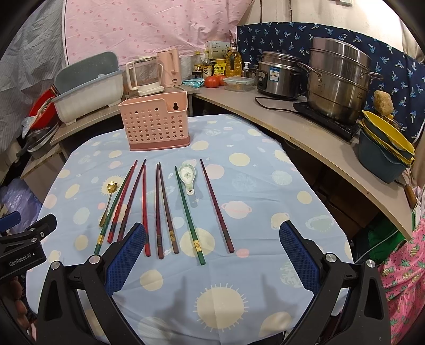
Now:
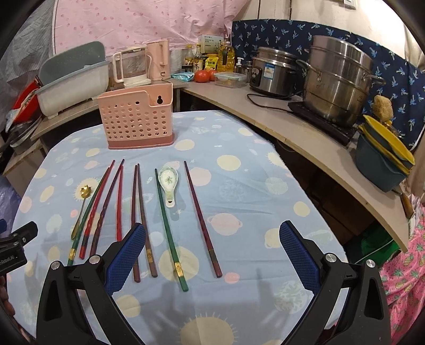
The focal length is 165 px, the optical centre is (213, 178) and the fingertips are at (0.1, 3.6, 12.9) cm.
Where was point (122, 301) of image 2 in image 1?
[147, 275]
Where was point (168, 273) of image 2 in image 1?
[188, 250]
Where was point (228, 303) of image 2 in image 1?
[240, 275]
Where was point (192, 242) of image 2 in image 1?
[209, 224]
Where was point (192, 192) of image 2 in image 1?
[208, 184]
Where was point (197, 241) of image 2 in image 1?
[213, 223]
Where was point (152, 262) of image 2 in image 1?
[174, 241]
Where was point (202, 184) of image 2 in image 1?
[216, 177]
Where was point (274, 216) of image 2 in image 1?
[280, 203]
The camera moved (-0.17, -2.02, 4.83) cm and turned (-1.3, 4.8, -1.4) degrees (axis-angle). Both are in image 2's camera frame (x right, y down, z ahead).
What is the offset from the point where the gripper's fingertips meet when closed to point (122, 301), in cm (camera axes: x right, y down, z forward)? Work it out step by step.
In image 1: (147, 275)
Lens distortion: too large to triangulate
Depth by eye ≈ 14.1 cm
Right of the camera ≈ -11.7 cm
Down from the camera ≈ 15.6 cm
Offset = (right, down, depth) − fingertips = (-11.7, 15.6, 14.1) − (0.1, 3.6, 12.9) = (-11.8, 12.0, 1.2) cm
If I closed now, would that point be between the fingertips? no
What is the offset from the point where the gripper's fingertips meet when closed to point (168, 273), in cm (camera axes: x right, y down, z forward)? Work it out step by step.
In image 1: (188, 250)
Lens distortion: too large to triangulate
Depth by eye ≈ 18.3 cm
Right of the camera ≈ -5.9 cm
Down from the camera ≈ 12.3 cm
Offset = (right, down, depth) − fingertips = (-5.9, 12.3, 18.3) − (0.1, 3.6, 12.9) = (-6.0, 8.7, 5.4) cm
If I closed now, would that point be between the fingertips? no
